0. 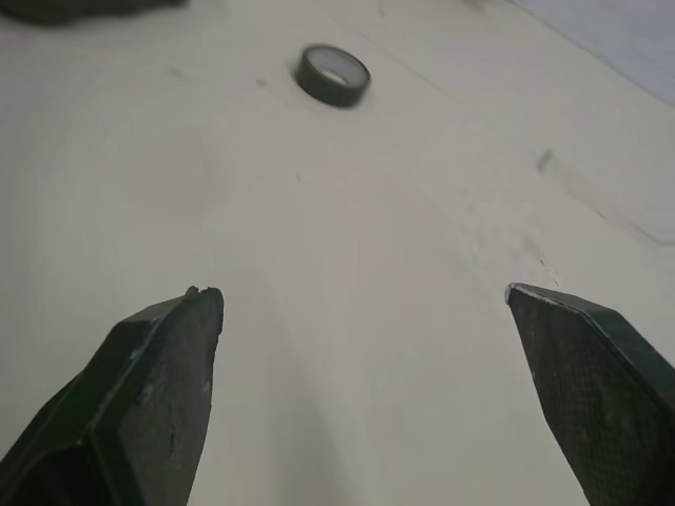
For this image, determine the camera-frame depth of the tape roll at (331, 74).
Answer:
Roughly 11.3 inches from the viewpoint.
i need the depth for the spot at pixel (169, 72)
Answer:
9.6 inches, roughly.
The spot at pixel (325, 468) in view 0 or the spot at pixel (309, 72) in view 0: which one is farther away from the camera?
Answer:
My answer is the spot at pixel (309, 72) in view 0.
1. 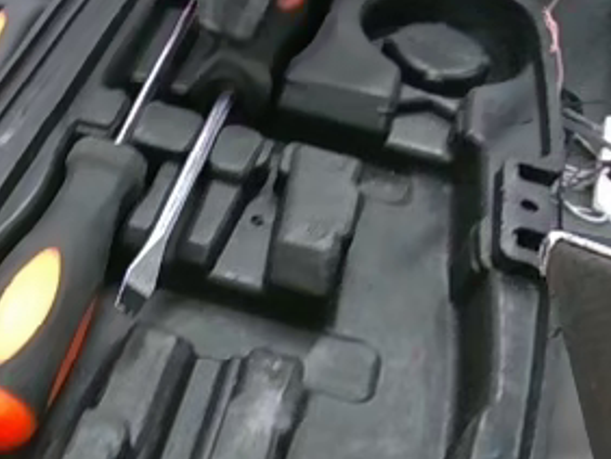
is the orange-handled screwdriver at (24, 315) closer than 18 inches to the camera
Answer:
yes
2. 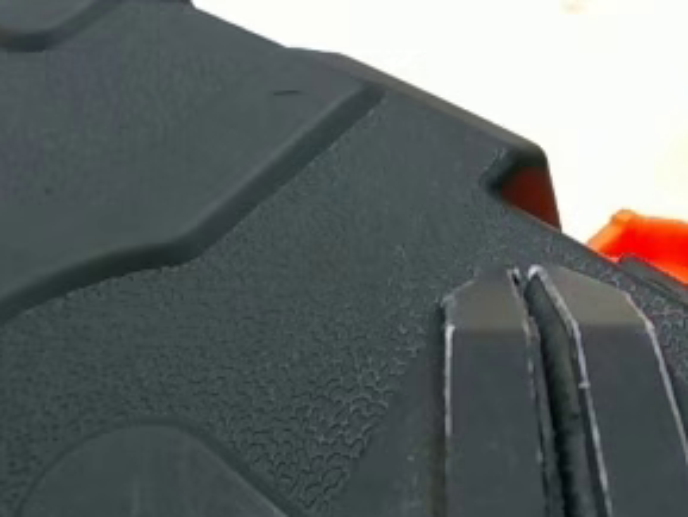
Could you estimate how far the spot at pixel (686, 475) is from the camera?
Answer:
Roughly 2.4 inches.
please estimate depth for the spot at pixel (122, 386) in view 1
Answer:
Depth: 7.6 inches.
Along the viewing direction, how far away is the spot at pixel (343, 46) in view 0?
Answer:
I'd say 13.5 inches.
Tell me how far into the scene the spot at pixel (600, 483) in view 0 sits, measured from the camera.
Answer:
It's 2.6 inches away.
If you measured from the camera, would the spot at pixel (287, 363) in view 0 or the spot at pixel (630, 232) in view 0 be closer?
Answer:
The spot at pixel (287, 363) in view 0, by the look of it.
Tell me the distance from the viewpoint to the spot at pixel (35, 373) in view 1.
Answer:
Around 7.0 inches.
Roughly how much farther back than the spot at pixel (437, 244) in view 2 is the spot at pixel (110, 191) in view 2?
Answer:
It's 0.8 inches farther away.
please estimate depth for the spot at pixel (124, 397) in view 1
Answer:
I'd say 7.5 inches.
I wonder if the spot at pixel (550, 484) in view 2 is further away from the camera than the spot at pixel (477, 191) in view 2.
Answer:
no
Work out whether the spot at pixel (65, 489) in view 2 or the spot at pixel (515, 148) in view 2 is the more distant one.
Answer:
The more distant is the spot at pixel (515, 148) in view 2.
